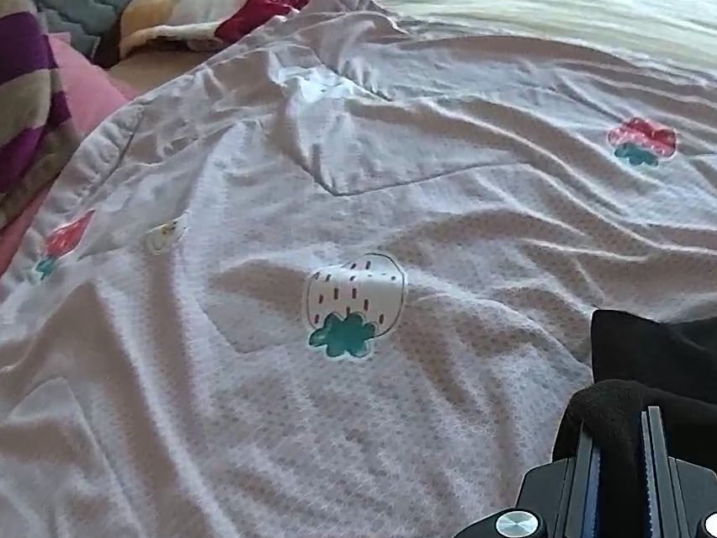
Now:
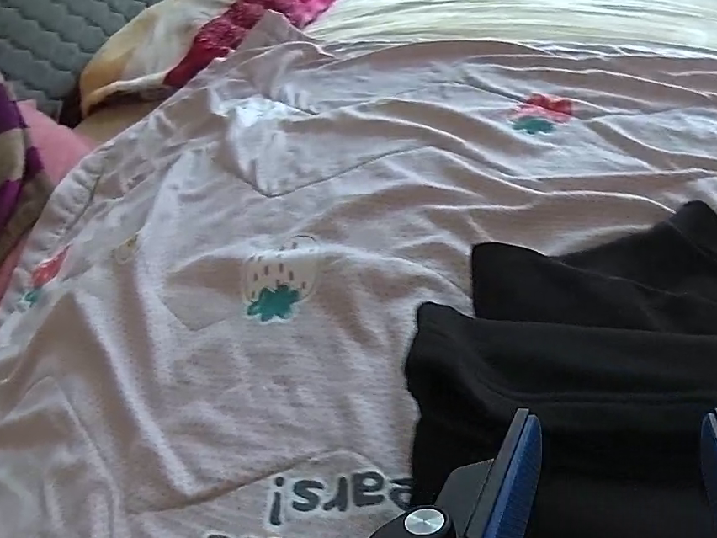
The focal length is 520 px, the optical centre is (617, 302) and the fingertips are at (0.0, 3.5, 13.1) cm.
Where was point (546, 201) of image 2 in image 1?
[661, 255]
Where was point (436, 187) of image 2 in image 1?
[536, 217]
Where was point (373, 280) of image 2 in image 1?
[470, 329]
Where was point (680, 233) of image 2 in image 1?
out of view
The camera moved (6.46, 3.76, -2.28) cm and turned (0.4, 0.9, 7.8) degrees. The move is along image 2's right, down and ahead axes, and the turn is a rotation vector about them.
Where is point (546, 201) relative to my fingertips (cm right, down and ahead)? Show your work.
Same point in image 1: (661, 255)
Lens distortion: small
Without the rotation = (661, 255) rotated by (-0.4, -0.9, -7.8) degrees = (646, 254)
Parallax in x = 646 - 546 = 100 px
Pixels from centre = 646 - 617 = 29 px
Depth = (focal length · move right - pixels from centre · move ahead) / parallax = (520 · 6.46 - 29 · (-2.28)) / 100 = (3359.2 - (-66.12)) / 100 = 3425.32 / 100 = 34.3 cm
Right of the camera = (x - centre x) · depth / focal length = (546 - 617) · 34.3 / 520 = -4.7 cm
Down from the camera = (y - centre y) · depth / focal length = (201 - 302) · 34.3 / 520 = -6.7 cm
Offset = (right, down, depth) - fingertips = (-4.7, -6.7, 34.3) - (0.0, 3.5, 13.1) = (-4.7, -10.2, 21.2) cm
Would closing now pinch that exact spot? no
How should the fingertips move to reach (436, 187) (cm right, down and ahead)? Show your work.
Same point in image 1: (536, 217)
Lens distortion: too large to triangulate
Estimated depth ≈ 33.9 cm
Right of the camera ≈ -12.5 cm
Down from the camera ≈ -7.9 cm
Offset = (right, down, depth) - fingertips = (-12.5, -7.9, 33.9) - (0.0, 3.5, 13.1) = (-12.5, -11.4, 20.8) cm
Would closing now pinch that exact spot? no
